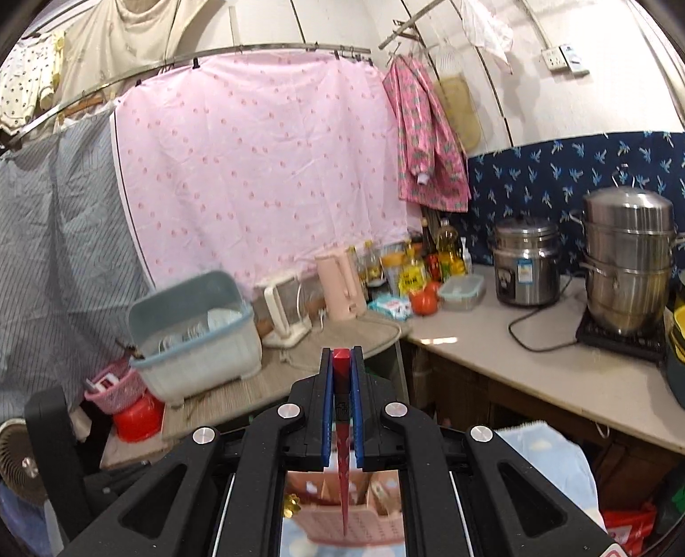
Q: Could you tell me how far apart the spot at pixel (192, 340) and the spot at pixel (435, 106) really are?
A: Straight line: 125.3 cm.
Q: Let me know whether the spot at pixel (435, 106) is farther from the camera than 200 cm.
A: No.
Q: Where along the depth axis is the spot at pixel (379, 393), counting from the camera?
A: Its depth is about 8.7 cm.
